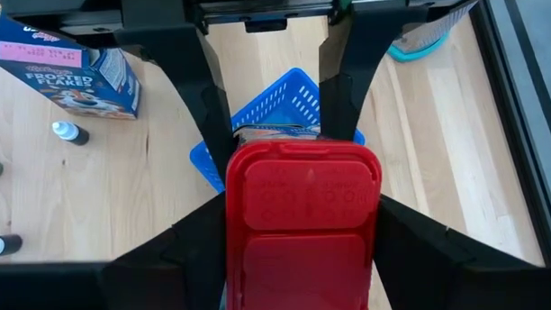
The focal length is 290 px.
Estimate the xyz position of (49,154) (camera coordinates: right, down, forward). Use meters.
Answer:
(-0.246, 0.000, 0.316)

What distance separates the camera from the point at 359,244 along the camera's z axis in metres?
0.09

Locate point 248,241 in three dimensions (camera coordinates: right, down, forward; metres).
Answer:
(-0.008, 0.025, 0.086)

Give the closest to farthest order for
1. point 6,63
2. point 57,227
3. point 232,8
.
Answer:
point 232,8, point 6,63, point 57,227

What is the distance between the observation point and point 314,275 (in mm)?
90

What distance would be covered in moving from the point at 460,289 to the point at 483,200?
409mm

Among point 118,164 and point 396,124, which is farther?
point 396,124

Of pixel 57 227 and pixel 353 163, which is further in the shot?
pixel 57 227

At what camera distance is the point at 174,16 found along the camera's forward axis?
99mm

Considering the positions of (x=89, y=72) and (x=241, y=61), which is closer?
(x=89, y=72)

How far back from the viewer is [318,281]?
0.09 m

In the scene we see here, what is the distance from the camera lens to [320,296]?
9.2cm

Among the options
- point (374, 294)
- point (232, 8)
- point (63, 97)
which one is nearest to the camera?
point (232, 8)

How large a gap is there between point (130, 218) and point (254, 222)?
0.28m

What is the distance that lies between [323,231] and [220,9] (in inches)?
3.73

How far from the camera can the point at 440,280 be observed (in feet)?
0.21

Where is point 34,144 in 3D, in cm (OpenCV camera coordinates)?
(-26.2, -1.1, 31.6)

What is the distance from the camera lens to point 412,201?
1.219 feet

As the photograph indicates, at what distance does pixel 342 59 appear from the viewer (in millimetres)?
115

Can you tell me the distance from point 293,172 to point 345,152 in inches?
0.65

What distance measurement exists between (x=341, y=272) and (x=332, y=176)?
0.03 meters

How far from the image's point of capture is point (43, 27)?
0.353 feet

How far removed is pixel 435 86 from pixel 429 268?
0.41 metres
